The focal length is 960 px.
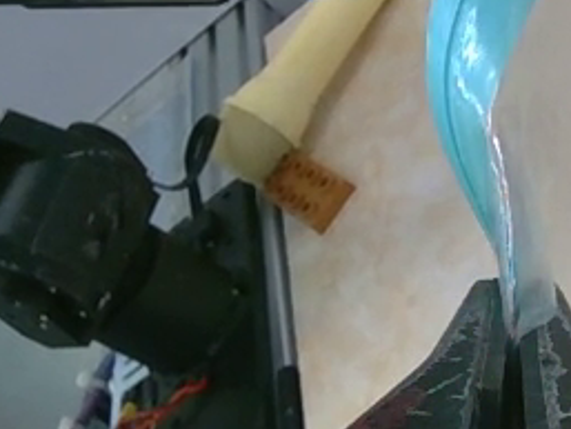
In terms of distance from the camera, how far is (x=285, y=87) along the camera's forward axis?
0.574m

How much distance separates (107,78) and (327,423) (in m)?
0.437

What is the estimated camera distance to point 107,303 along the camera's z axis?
18.69 inches

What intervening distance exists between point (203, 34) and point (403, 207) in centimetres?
34.5

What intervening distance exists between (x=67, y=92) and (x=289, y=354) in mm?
395

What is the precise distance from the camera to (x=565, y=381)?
0.097m

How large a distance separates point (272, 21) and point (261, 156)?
0.198m

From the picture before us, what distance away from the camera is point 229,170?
0.582 meters

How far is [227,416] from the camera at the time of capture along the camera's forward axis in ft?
1.592

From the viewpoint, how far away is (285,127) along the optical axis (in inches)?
22.33

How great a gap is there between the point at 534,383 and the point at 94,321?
1.278 feet

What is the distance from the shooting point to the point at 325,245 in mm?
519

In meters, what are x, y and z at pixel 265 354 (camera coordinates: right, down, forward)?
(-0.007, 0.068, 0.492)

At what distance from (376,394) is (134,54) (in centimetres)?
44.1

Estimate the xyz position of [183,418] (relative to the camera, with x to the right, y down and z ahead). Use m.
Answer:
(-0.047, 0.101, 0.510)

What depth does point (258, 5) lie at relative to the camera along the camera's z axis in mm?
742

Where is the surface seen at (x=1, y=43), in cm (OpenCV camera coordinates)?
(-20.1, -12.7, 77.7)

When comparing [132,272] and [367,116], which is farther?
[367,116]

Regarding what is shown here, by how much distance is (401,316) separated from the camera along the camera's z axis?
44.7cm
